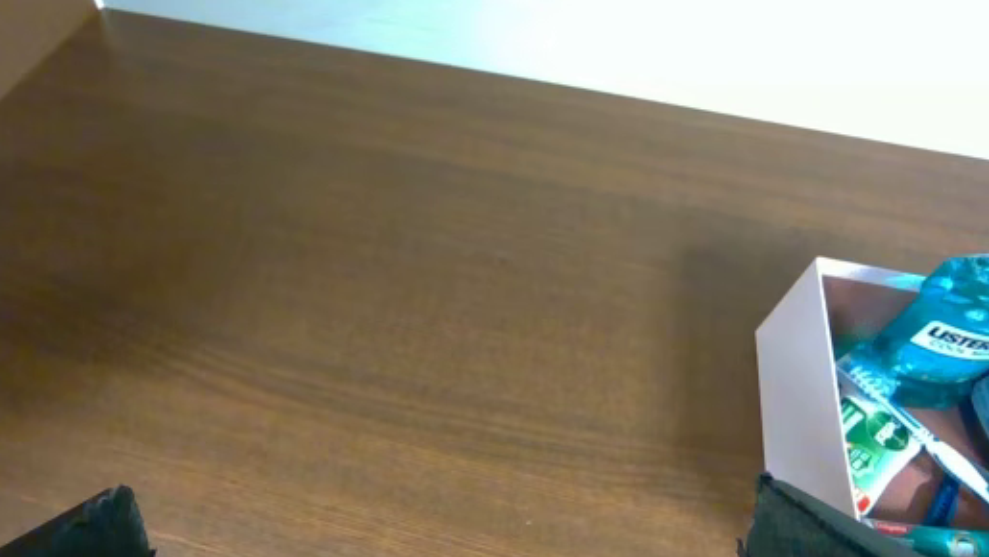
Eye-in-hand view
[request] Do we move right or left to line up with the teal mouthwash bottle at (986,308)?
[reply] right
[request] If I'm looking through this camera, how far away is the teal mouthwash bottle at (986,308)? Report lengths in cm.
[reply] 34.9
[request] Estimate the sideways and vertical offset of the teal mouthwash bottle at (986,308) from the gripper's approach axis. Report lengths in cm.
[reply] 30.3 right, then 8.7 down
